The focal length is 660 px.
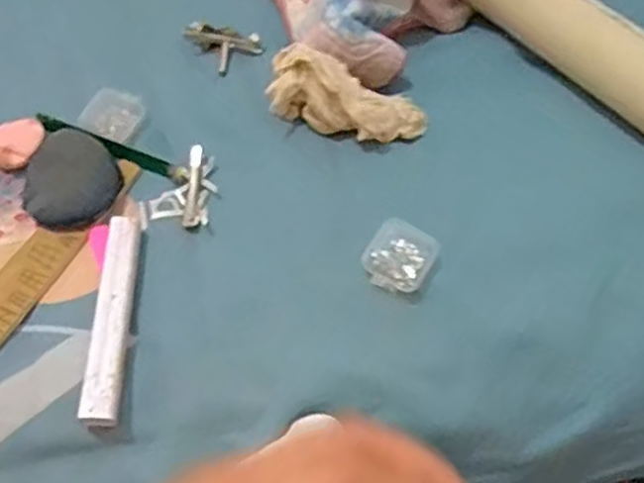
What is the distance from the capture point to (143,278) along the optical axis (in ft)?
1.193

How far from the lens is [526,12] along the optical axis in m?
0.448

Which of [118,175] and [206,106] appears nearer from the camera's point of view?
[118,175]

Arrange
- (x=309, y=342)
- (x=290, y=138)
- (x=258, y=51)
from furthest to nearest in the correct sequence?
(x=258, y=51)
(x=290, y=138)
(x=309, y=342)

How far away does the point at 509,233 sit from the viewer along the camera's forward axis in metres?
0.381

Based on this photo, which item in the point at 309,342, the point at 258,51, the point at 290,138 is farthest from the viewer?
the point at 258,51

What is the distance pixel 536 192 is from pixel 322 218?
12.8 cm

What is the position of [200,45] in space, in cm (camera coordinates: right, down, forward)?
(-8.5, -13.8, 46.6)

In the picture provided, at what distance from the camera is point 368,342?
359 mm

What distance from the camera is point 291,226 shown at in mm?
382

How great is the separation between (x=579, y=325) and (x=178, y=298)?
222mm

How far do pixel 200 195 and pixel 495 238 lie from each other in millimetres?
175

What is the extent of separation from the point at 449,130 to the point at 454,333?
0.439ft

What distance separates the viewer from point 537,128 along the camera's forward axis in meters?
0.420

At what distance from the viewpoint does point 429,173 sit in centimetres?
40.0

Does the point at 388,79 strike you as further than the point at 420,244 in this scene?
Yes

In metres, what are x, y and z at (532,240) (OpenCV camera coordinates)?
(0.121, -0.001, 0.380)

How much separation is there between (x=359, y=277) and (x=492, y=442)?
120mm

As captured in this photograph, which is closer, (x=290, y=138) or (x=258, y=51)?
(x=290, y=138)

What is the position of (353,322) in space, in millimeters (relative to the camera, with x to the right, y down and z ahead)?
(17, 44, 362)

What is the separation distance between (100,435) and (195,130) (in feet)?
0.631

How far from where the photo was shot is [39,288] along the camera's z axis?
13.91 inches

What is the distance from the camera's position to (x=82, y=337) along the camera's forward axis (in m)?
0.347
